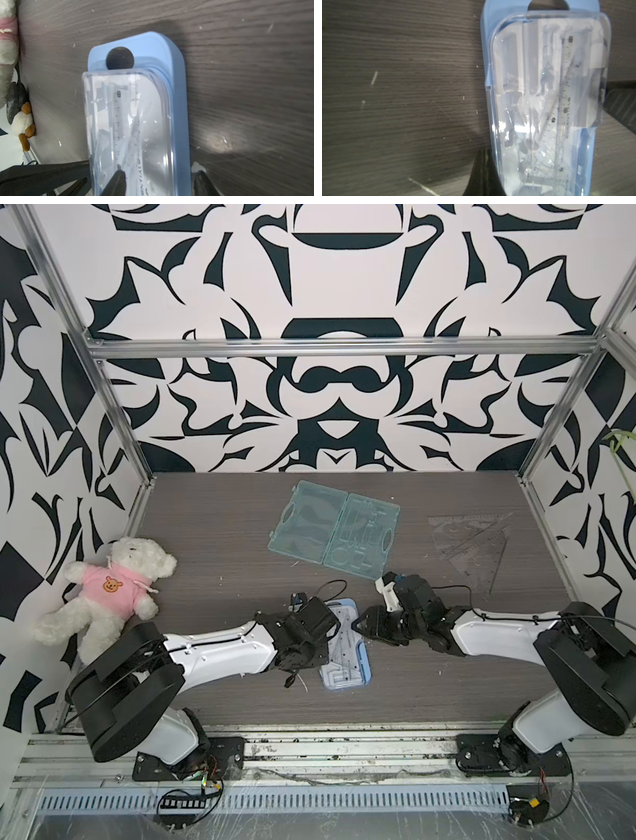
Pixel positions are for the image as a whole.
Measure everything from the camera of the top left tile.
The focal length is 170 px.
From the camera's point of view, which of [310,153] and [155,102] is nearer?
[310,153]

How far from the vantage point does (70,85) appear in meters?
0.238

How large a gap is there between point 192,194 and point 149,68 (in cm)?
8.1

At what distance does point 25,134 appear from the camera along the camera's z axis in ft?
1.480

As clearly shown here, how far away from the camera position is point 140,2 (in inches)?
4.57

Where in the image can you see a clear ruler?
(117, 118)

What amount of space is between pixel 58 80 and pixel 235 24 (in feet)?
0.893

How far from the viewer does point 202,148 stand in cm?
10.4

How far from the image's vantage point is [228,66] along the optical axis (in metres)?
0.082

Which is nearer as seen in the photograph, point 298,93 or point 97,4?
point 298,93

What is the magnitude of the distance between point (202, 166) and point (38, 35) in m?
0.372

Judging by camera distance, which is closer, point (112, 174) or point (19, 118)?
point (112, 174)

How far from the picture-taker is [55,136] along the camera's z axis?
33.8 cm

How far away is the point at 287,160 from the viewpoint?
73 mm

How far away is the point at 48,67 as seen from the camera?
0.305m

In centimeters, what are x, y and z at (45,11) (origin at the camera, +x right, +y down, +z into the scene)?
(-17.9, -13.1, 26.9)

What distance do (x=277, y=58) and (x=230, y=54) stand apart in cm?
2.0

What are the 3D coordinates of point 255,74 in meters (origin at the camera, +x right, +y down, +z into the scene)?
(0.046, -0.010, 0.075)
